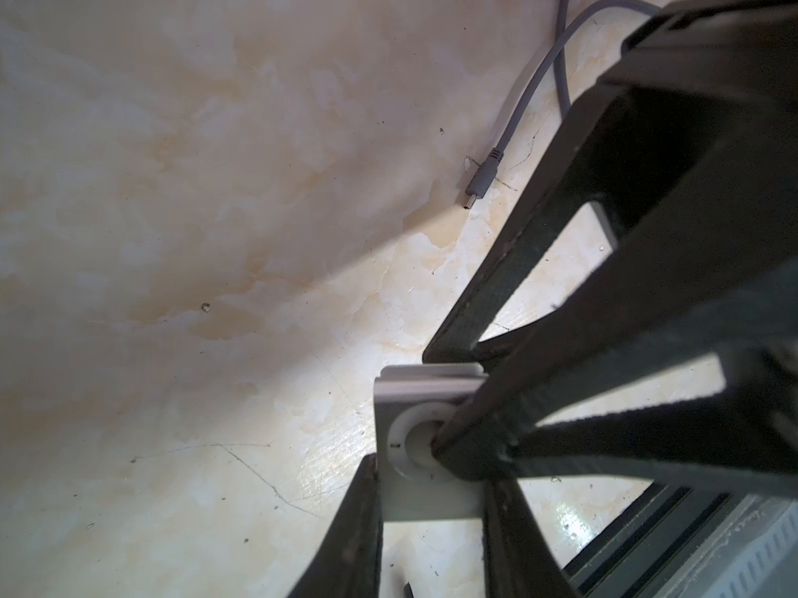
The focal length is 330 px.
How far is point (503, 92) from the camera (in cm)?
18.7
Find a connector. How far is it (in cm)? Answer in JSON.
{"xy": [480, 183], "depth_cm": 17.7}
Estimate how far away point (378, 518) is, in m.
0.083
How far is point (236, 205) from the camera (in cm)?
14.9
